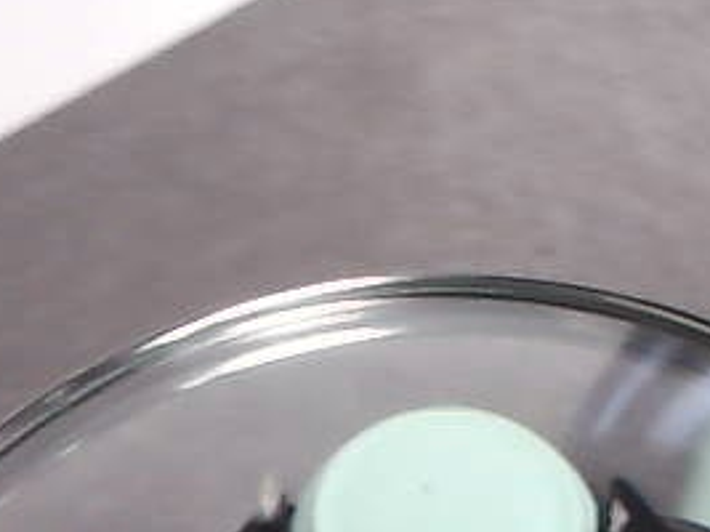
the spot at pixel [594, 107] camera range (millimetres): 616
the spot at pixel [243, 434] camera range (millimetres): 179
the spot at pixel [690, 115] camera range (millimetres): 601
